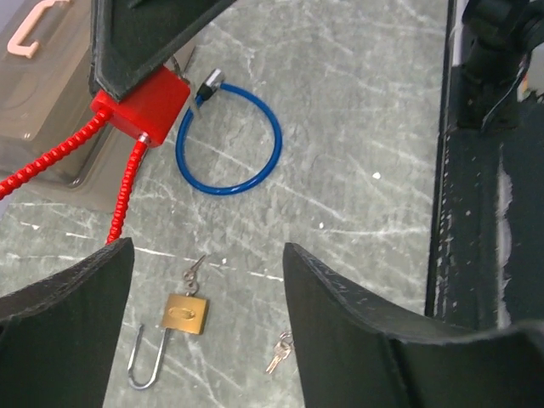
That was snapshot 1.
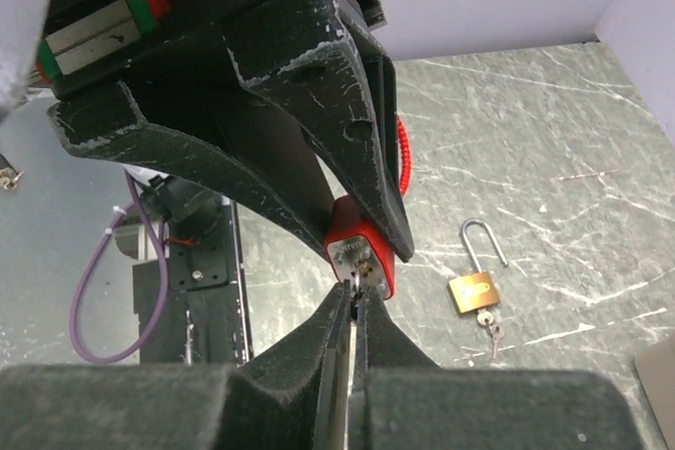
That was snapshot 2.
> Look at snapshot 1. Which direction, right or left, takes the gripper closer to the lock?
left
